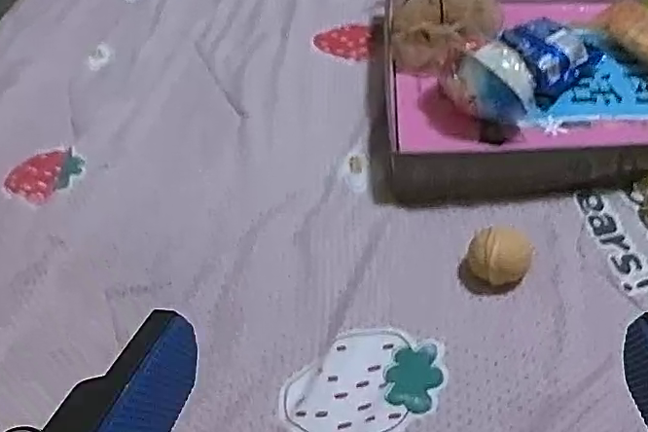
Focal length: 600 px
(1) Is the walnut narrow enough to grasp if the fingers open to 7.7cm? (yes/no)
Solution: yes
(2) Looking at the picture, would you say the tray seen at (601,163) is left or right of the walnut?
Solution: right
(3) To land on the walnut, should the tray seen at (601,163) move up or down on screen?
Solution: down
